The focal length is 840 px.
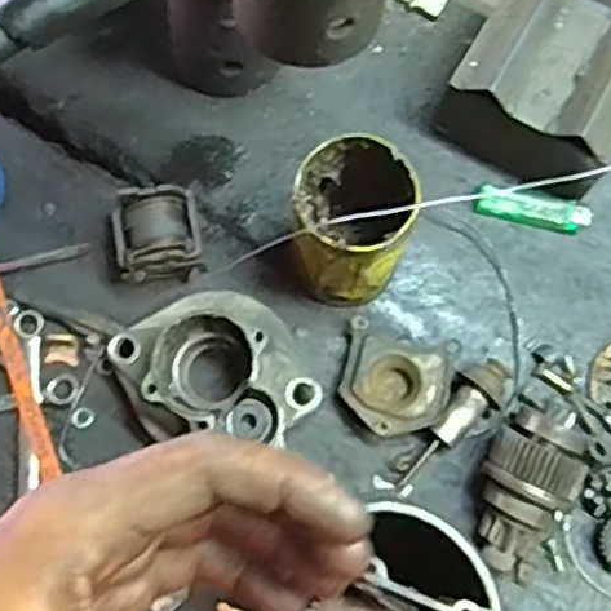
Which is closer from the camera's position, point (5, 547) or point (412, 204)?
point (5, 547)

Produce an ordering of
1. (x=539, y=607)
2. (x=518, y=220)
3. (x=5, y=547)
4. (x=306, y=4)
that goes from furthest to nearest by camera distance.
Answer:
1. (x=518, y=220)
2. (x=539, y=607)
3. (x=306, y=4)
4. (x=5, y=547)

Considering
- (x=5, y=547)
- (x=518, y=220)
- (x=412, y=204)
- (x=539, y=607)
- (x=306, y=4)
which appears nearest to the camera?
(x=5, y=547)

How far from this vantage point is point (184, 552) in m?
0.288

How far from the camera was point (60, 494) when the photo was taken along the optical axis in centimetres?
23.4

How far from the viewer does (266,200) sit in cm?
61.7

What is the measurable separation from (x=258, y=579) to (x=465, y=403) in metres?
0.293

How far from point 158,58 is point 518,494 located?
1.317 feet

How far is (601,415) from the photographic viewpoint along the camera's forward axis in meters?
0.575

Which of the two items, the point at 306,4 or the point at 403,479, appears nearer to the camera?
the point at 306,4

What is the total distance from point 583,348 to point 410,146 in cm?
18.9

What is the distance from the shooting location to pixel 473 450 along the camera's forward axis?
0.569m

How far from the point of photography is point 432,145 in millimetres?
641

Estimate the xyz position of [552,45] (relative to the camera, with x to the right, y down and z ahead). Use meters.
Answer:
(0.174, -0.182, 0.579)

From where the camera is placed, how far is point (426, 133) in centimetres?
64.4

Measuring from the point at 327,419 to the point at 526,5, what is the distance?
31.6 cm

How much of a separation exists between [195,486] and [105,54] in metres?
0.496

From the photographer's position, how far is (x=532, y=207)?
2.022ft

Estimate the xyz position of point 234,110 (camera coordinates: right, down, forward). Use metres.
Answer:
(-0.055, -0.152, 0.641)

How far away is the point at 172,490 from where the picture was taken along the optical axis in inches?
9.31

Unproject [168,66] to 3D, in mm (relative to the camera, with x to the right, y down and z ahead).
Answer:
(-107, -186, 636)

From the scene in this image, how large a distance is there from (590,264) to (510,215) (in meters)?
0.064

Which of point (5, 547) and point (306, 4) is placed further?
point (306, 4)
